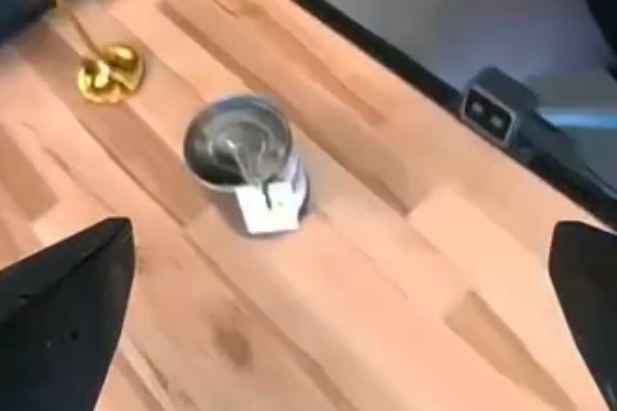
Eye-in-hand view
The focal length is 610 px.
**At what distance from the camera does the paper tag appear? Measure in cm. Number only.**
42.1

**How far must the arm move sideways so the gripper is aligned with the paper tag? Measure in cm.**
2.6 left

